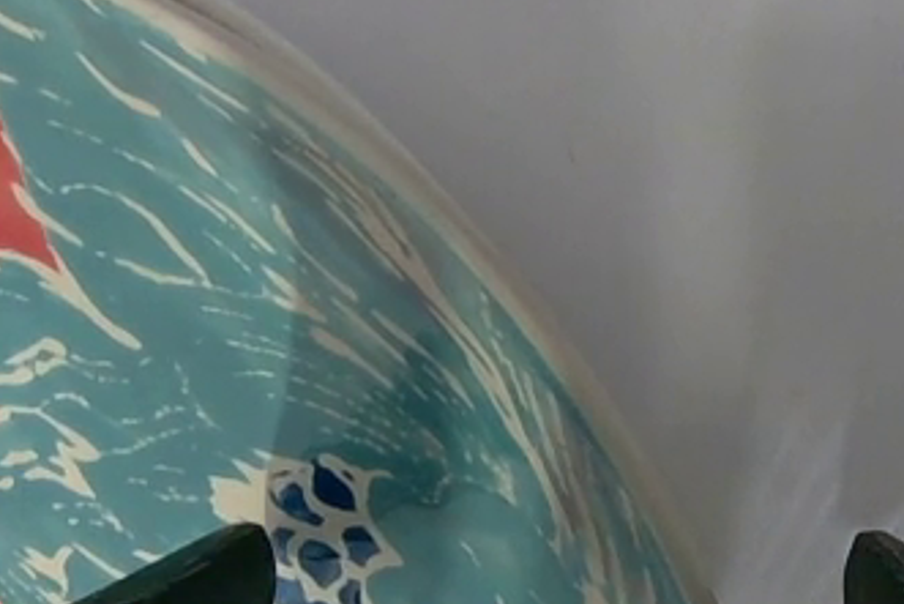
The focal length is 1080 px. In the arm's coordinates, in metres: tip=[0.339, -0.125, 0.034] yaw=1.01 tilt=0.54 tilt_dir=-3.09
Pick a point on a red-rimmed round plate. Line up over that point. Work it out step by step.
Red-rimmed round plate: at (435, 509)
Going straight down, the gripper lands at: (552, 556)
Error right in the image ≈ -0.015 m
Error up in the image ≈ 0.008 m
Image right, in the arm's axes = (cos(yaw), sin(yaw)) = (cos(1.01), sin(1.01)) = (0.532, 0.847)
Image up, in the arm's axes = (-sin(yaw), cos(yaw)) = (-0.847, 0.532)
Move = error right × image right + error up × image up = -0.015 × (0.532, 0.847) + 0.008 × (-0.847, 0.532) = (-0.015, -0.008) m
New position = tip + move = (0.339, -0.125) + (-0.015, -0.008) = (0.324, -0.133) m
Length of the move = √((-0.015)² + (-0.008)²) = 0.017 m
Lined up before moving (within 0.02 m)? 0.017 < 0.02, so yes
